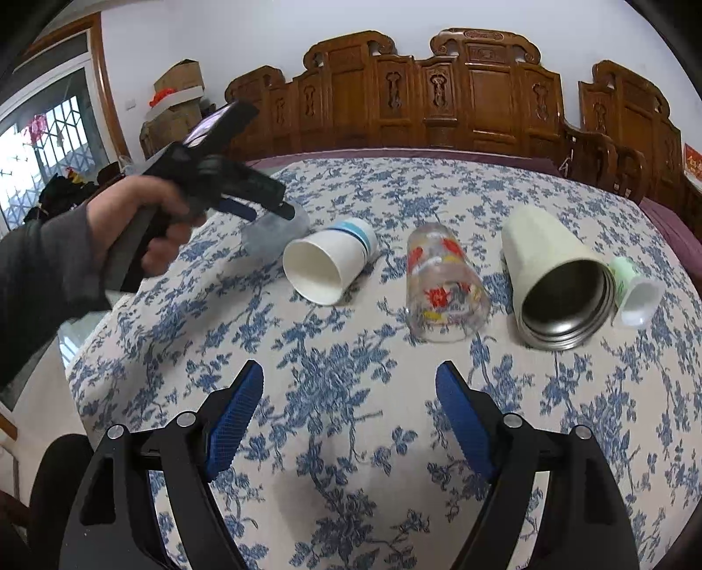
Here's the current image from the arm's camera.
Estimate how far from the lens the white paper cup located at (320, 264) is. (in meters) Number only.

0.248

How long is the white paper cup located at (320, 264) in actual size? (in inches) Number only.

4.0

